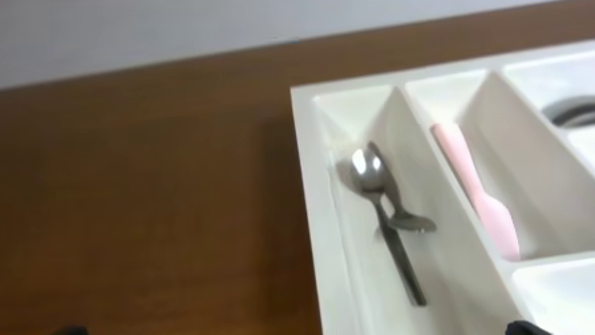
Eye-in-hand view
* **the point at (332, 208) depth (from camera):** 0.26 m
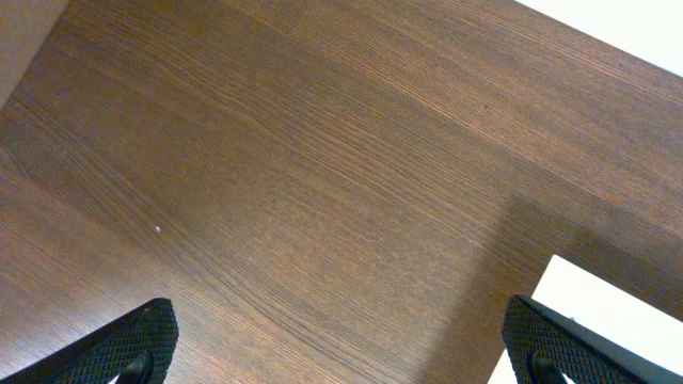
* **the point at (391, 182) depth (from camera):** 0.35 m
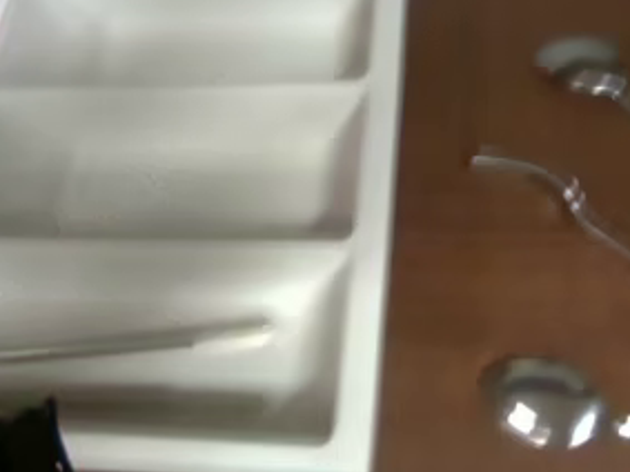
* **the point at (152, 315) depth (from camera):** 0.43 m
